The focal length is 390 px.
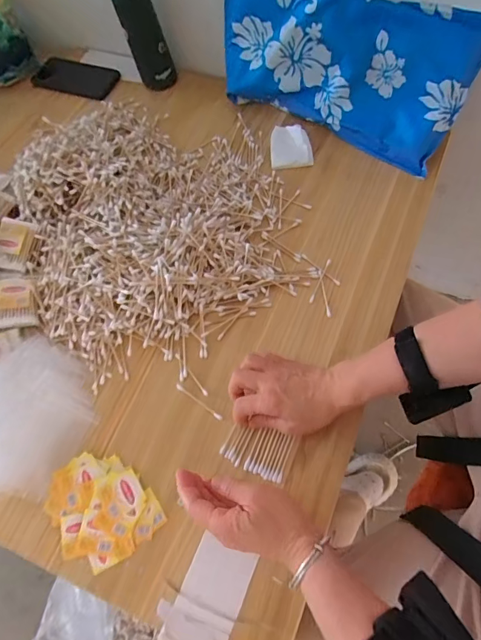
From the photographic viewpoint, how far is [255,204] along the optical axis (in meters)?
0.582

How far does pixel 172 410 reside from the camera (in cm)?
48.8

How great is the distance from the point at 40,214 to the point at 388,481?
0.784 meters

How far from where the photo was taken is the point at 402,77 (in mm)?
511

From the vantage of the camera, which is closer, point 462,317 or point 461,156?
point 462,317

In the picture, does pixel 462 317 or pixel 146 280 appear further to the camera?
pixel 146 280

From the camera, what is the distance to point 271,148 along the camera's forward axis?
610 millimetres

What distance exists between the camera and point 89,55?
746 mm

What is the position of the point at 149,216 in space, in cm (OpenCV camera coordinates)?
(-12.3, -14.6, 57.6)

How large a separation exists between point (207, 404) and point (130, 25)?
0.590 metres

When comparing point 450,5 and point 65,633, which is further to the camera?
point 65,633

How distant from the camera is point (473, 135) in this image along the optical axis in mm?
578

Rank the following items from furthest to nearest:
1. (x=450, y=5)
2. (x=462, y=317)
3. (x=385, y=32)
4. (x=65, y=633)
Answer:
(x=65, y=633)
(x=385, y=32)
(x=450, y=5)
(x=462, y=317)

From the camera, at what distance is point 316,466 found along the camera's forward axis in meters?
0.435

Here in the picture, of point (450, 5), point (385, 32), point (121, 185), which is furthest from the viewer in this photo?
point (121, 185)

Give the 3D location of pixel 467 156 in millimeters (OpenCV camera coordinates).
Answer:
(384, -276, 617)

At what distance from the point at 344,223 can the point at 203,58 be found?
0.392 m

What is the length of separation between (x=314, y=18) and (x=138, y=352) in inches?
19.59

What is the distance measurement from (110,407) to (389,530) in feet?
1.182

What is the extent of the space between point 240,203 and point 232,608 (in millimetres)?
489

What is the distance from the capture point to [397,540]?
427 millimetres

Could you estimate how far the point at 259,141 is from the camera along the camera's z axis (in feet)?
2.067

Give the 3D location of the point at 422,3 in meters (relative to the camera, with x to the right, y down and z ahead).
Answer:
(0.219, -0.379, 0.444)
